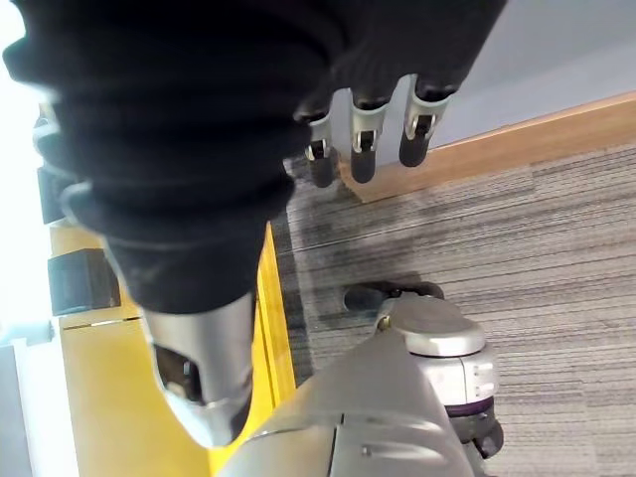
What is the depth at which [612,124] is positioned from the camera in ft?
1.340

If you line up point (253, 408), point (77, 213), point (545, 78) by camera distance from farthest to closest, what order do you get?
point (253, 408)
point (545, 78)
point (77, 213)

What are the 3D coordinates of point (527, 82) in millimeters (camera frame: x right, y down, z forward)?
(244, -186, 341)

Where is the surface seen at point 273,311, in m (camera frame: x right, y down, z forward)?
(-0.044, 0.087, 0.470)

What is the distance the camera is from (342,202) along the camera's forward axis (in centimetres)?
69.2

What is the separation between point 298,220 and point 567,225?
51.5cm

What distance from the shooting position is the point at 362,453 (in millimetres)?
120

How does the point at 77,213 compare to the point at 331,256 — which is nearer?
the point at 77,213

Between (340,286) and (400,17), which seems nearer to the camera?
(400,17)

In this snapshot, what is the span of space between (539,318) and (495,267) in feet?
0.391

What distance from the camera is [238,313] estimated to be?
7.9 centimetres

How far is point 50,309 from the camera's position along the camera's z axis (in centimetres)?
55.4

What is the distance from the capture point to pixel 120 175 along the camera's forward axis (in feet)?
0.178

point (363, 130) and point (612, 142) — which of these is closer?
point (363, 130)

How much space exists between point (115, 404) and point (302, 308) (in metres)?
0.405

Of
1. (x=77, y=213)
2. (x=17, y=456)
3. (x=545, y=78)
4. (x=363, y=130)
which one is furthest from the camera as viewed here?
(x=17, y=456)

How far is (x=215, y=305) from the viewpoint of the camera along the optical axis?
0.072 metres

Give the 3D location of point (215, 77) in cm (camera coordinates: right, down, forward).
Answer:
(-1.4, -2.8, 4.9)

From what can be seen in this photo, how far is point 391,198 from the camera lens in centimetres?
66.0

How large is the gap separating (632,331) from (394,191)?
0.481m

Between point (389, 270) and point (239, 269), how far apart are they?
2.063 ft

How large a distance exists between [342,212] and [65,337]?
24.19 inches

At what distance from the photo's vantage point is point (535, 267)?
58.7 centimetres
